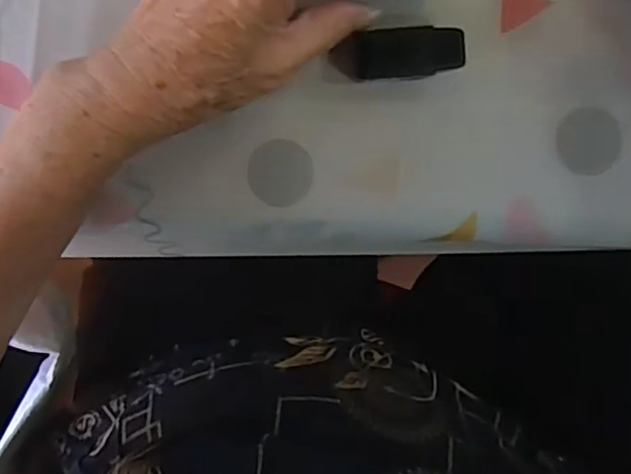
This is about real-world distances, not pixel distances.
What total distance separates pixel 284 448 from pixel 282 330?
97 mm

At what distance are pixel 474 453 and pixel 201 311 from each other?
0.581 ft

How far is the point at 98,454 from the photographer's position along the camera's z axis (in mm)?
355

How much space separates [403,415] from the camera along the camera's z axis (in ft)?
1.087

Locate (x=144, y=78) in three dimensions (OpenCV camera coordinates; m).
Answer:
(-0.068, -0.063, 0.229)

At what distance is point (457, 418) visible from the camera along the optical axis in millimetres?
351

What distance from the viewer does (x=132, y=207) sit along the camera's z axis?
294 millimetres

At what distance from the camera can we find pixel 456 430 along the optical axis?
0.340 metres

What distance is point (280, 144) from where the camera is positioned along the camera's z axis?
28.7 cm

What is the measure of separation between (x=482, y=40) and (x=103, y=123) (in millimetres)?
180

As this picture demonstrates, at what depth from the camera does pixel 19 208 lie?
23.4 cm

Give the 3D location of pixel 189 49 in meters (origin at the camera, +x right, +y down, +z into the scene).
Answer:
(-0.050, -0.074, 0.228)

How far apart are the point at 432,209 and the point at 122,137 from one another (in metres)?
0.148

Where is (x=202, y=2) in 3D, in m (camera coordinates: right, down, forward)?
(-0.044, -0.091, 0.222)

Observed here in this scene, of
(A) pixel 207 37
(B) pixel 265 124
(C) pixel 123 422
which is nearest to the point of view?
(A) pixel 207 37

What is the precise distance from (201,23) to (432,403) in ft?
0.780

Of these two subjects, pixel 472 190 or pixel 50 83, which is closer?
pixel 50 83

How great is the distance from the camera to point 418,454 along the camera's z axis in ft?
1.030

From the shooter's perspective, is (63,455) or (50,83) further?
(63,455)

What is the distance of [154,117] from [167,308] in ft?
0.666

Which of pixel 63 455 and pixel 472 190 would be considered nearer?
pixel 472 190

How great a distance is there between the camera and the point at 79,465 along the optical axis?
0.357 metres

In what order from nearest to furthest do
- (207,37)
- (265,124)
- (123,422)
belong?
1. (207,37)
2. (265,124)
3. (123,422)
